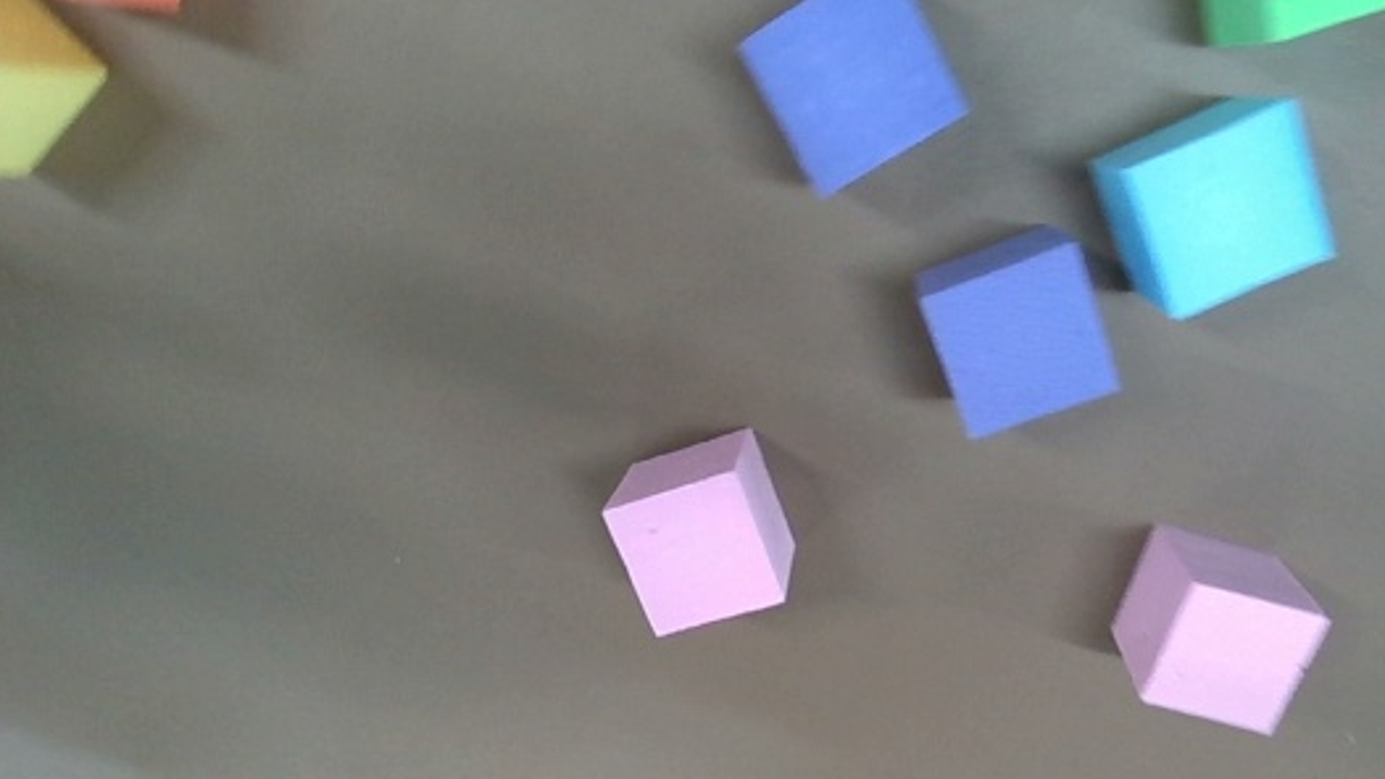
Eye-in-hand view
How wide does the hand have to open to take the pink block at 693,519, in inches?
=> That'd be about 2.9 in.
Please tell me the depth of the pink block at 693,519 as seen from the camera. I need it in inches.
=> Depth: 16.4 in.
